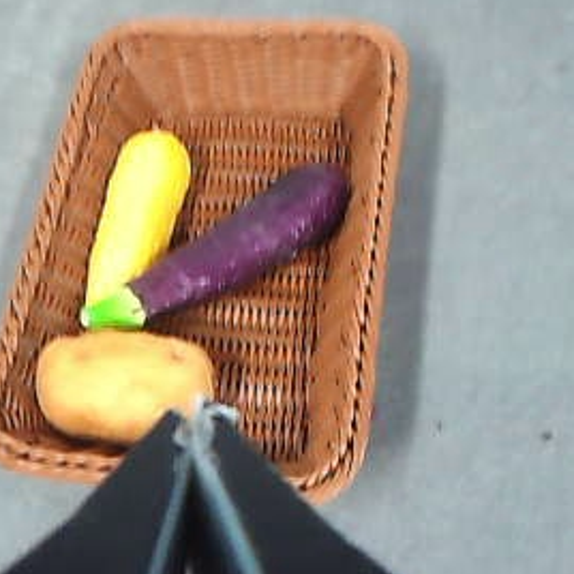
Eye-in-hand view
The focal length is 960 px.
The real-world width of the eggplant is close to 3.3cm.
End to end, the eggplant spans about 15.3cm.
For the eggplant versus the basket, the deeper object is the basket.
